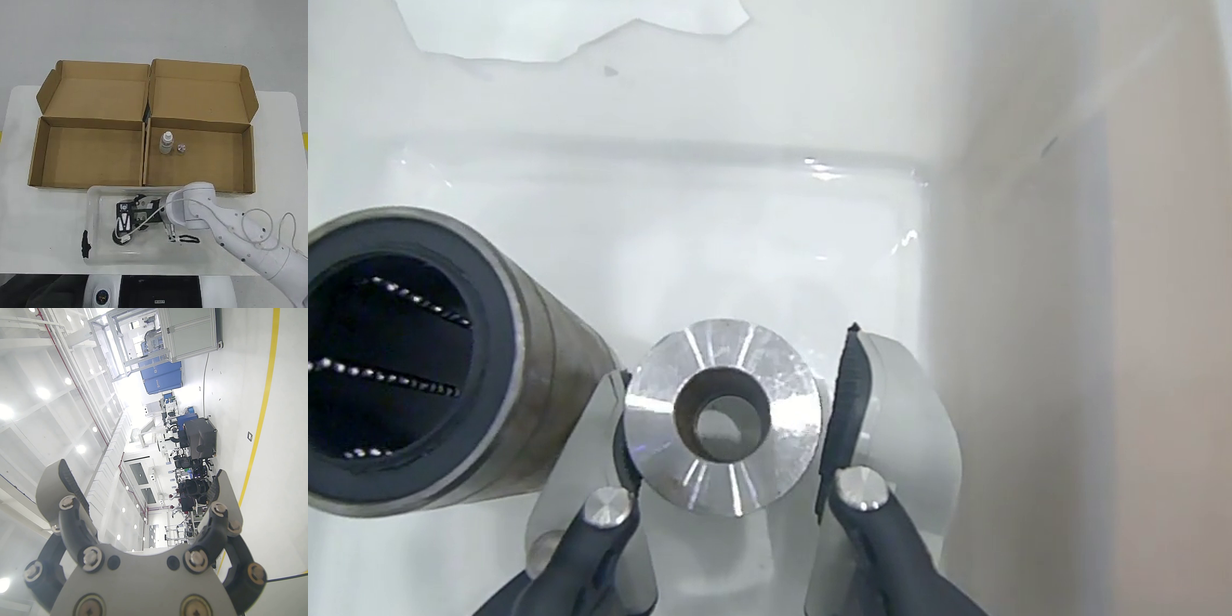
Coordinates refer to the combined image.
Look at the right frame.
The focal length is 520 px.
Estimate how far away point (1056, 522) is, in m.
0.09
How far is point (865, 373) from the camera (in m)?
0.11
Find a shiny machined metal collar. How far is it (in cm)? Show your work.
Location: (782, 387)
Edges: (623, 419), (822, 419)
Span in the image = 822 - 623 = 199 px
True span ~ 3.9 cm
Depth = focal length * true span / span in the image = 520 * 3.9 / 199 = 10.2 cm
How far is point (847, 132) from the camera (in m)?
0.15
